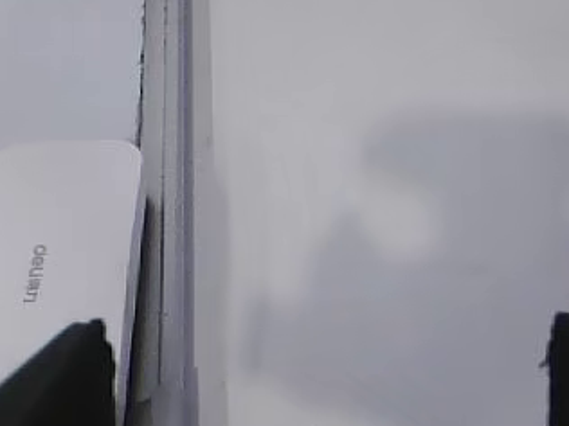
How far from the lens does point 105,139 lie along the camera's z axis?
394mm

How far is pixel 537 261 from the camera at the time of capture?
351 millimetres

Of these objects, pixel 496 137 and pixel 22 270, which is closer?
pixel 22 270

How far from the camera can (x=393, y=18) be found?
431 mm

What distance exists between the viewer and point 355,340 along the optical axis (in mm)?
337

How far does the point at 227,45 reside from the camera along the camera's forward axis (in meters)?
0.427

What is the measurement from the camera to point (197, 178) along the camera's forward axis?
1.258ft

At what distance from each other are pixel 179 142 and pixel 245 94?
4.3 cm

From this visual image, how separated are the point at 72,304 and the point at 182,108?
0.126m

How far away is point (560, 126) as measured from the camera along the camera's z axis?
38.7 cm

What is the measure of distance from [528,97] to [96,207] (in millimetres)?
199

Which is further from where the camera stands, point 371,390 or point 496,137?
point 496,137

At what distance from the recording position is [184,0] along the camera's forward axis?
17.58 inches

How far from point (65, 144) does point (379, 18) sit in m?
0.167

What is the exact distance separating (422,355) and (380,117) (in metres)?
0.117

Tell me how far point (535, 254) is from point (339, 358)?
9.1cm

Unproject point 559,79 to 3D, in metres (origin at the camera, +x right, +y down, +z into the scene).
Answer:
(0.127, -0.062, 0.403)

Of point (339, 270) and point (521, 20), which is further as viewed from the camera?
point (521, 20)

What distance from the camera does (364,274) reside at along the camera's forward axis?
0.352 m

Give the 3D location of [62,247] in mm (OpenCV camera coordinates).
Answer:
(-79, 12, 322)

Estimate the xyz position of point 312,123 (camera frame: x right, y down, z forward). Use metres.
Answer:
(0.013, -0.041, 0.397)
